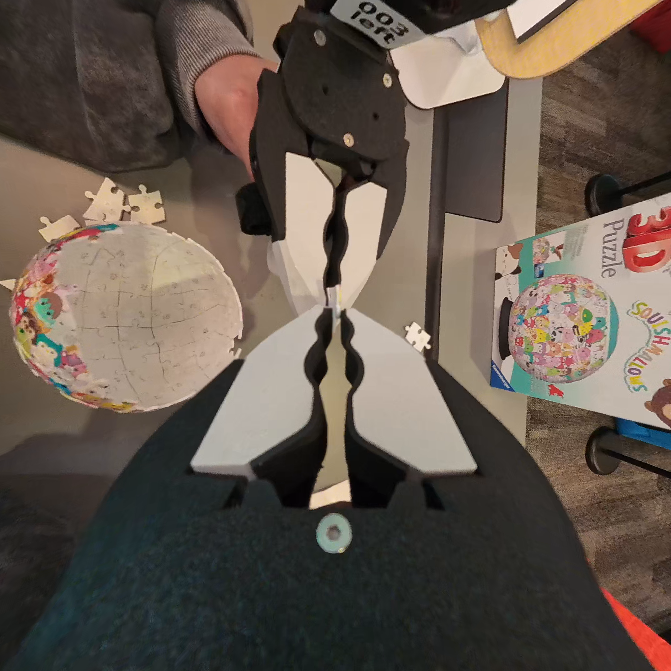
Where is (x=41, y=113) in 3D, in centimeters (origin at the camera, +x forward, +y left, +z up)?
(22.2, 22.6, 17.1)

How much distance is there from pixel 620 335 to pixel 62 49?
48.3 centimetres

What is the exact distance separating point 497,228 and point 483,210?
3.2cm

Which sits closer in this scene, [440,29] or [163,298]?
[440,29]

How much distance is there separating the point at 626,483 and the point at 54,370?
7.679 ft

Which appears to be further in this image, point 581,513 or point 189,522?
point 581,513

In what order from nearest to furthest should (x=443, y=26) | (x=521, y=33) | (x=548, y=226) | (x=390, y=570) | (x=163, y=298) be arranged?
(x=390, y=570) < (x=443, y=26) < (x=163, y=298) < (x=521, y=33) < (x=548, y=226)

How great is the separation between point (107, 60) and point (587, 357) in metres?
0.450

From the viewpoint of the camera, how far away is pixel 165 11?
0.553 feet

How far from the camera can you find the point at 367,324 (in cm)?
11.2

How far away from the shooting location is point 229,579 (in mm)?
44

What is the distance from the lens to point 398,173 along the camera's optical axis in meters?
0.169

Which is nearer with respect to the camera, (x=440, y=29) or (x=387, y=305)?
(x=440, y=29)

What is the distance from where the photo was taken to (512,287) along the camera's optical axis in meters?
0.368

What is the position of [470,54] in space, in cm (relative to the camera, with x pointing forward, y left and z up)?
(36.4, -17.3, 36.0)

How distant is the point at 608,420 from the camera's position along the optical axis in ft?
4.940

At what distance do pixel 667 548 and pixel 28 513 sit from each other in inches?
111.78

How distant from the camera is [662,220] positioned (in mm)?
234

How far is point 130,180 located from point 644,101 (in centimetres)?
251.7

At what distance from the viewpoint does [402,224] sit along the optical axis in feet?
1.142

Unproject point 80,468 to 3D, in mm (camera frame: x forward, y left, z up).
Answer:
(254, 223, -116)

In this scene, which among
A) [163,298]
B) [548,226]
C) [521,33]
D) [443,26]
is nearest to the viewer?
[443,26]

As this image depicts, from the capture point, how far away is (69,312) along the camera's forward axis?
5.59 inches
